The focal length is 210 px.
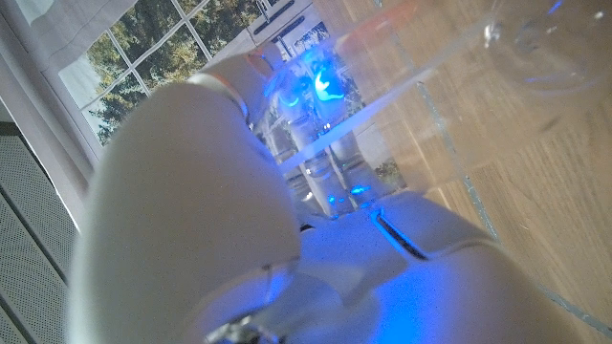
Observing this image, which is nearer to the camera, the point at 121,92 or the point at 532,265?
the point at 532,265

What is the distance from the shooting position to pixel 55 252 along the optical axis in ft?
3.50

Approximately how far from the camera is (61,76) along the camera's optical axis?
0.62 metres

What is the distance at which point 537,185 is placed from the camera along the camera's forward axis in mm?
210

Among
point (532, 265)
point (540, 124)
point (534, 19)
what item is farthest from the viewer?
point (532, 265)

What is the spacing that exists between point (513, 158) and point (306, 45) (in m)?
0.49

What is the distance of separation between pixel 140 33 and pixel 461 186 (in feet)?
2.72

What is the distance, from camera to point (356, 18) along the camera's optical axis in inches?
14.79

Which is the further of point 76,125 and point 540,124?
point 76,125

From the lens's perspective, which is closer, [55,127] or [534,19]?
[534,19]

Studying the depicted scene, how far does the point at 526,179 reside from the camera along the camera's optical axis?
0.22m

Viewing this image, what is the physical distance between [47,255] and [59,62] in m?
0.94

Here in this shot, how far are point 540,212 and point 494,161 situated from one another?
2.44 inches

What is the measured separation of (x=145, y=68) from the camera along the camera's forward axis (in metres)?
0.59

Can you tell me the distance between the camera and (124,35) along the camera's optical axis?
23.31 inches

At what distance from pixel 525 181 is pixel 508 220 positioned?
0.08 m

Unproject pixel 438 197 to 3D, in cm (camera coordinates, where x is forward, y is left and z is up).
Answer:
(43.4, -27.8, -3.8)

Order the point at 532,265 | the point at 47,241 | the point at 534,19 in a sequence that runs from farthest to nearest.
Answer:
1. the point at 47,241
2. the point at 532,265
3. the point at 534,19

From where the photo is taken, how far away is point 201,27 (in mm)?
572

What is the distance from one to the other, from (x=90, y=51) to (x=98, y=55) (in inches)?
1.14

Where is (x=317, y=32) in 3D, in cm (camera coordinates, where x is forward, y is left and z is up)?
(55.0, -4.3, 34.3)

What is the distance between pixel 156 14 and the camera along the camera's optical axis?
1.902ft

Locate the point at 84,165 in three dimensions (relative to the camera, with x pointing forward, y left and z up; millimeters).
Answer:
(630, 638, 30)
